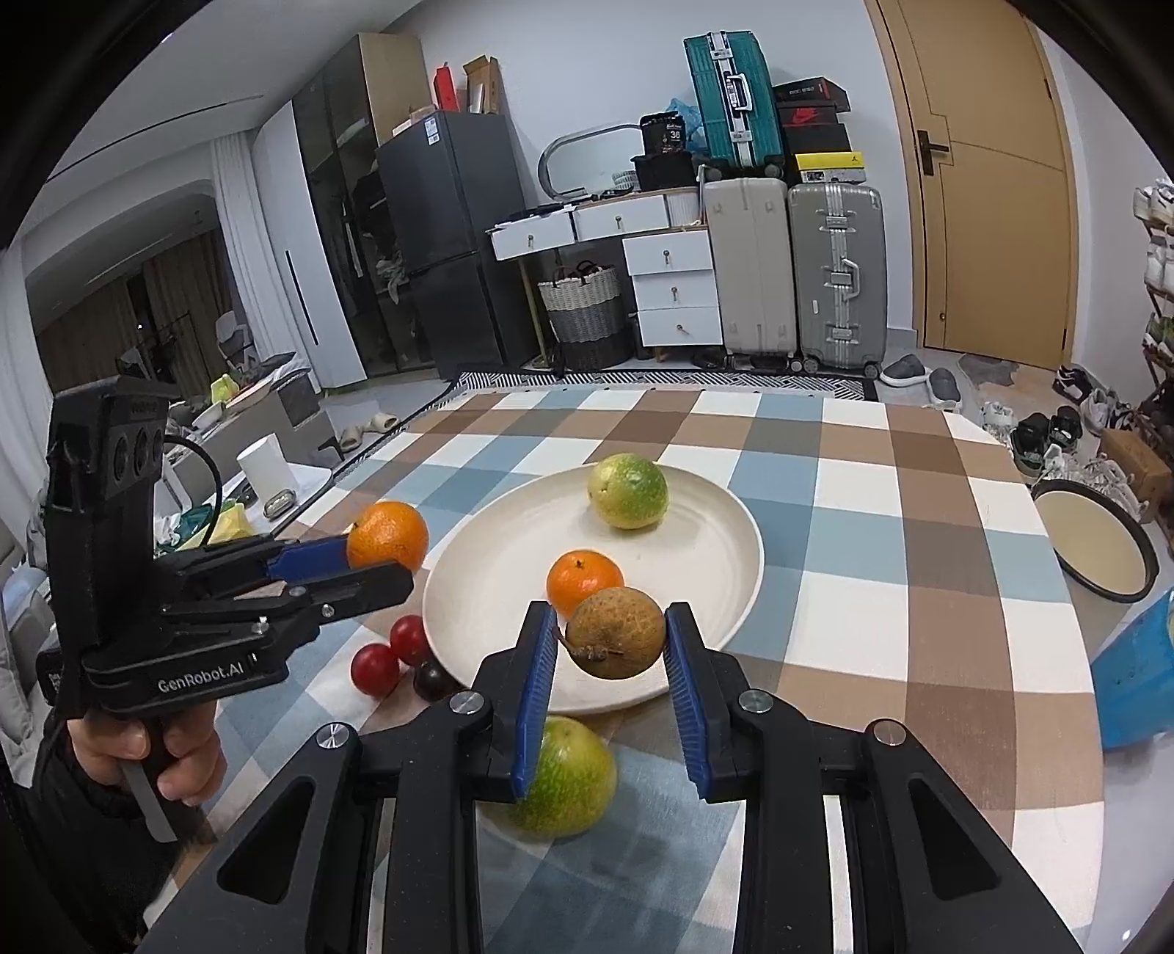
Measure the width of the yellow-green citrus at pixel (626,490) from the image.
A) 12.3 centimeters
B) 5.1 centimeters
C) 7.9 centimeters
B) 5.1 centimeters
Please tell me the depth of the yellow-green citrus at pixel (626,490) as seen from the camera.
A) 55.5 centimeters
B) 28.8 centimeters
B) 28.8 centimeters
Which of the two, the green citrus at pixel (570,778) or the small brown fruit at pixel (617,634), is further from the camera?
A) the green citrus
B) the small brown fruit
A) the green citrus
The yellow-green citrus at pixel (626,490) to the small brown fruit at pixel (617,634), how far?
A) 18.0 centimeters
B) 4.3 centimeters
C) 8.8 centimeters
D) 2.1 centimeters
A) 18.0 centimeters
